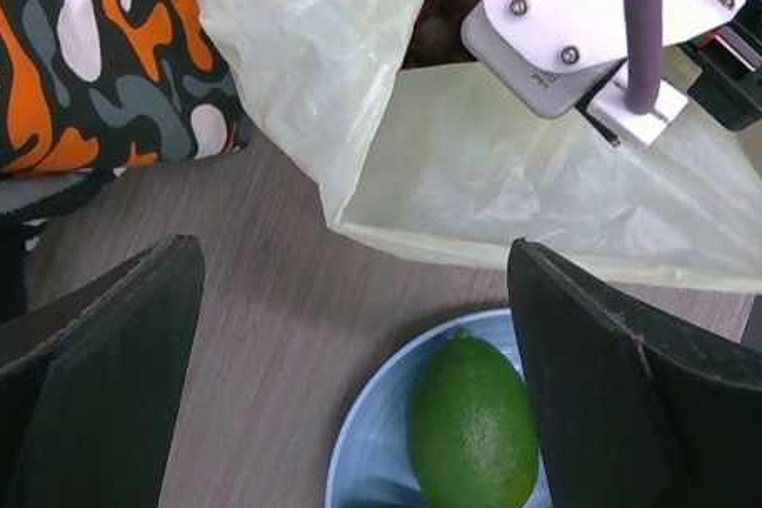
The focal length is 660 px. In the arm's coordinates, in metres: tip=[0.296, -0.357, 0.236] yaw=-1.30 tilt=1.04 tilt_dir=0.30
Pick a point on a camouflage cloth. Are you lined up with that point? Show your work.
Camouflage cloth: pixel (0, 69)
Going straight down, the gripper lands at: (375, 267)
Gap right in the image ≈ -0.106 m
Gap up in the image ≈ 0.054 m
Image right, in the arm's axes = (cos(yaw), sin(yaw)) = (cos(-1.30), sin(-1.30)) = (0.267, -0.964)
Image up, in the arm's axes = (-sin(yaw), cos(yaw)) = (0.964, 0.267)
Move = gap right × image right + gap up × image up = -0.106 × (0.267, -0.964) + 0.054 × (0.964, 0.267) = (0.024, 0.117) m
Target = tip + move = (0.296, -0.357) + (0.024, 0.117) = (0.320, -0.240) m
Length of the move = √(0.024² + 0.117²) = 0.119 m
Lined up (within 0.02 m)? 0.119 ≥ 0.02, so no
